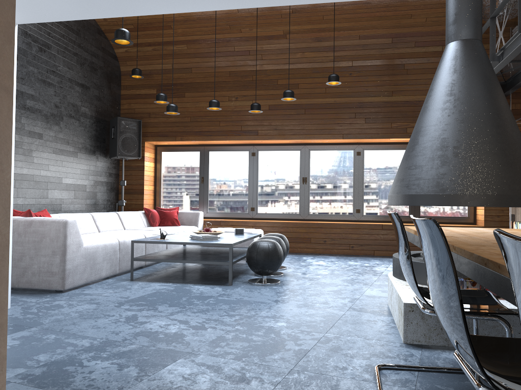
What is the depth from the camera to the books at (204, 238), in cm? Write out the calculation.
Opposite edges: (190, 237), (219, 237)
True size parallel to the image plane ≈ 32.9 cm
Apparent size = 219 − 190 = 29 px
Focal length ≈ 450 px
Depth = focal length × true size / apparent size = 450 × 32.9 / 29 = 510.5 cm
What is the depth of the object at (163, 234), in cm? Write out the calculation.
Opposite edges: (159, 229), (167, 235)
True size parallel to the image plane ≈ 11.7 cm
Apparent size = √((167 − 159)² + (235 − 229)²) = 10 px
Depth = focal length × true size / apparent size = 450 × 11.7 / 10 = 526.5 cm
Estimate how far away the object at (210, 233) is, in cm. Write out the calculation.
Opposite edges: (193, 232), (223, 233)
True size parallel to the image plane ≈ 37.3 cm
Apparent size = √((223 − 193)² + (233 − 232)²) = 30 px
Depth = focal length × true size / apparent size = 450 × 37.3 / 30 = 559.5 cm
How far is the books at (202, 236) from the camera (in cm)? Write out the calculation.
Opposite edges: (190, 237), (218, 237)
True size parallel to the image plane ≈ 31.8 cm
Apparent size = 218 − 190 = 28 px
Depth = focal length × true size / apparent size = 450 × 31.8 / 28 = 511.1 cm
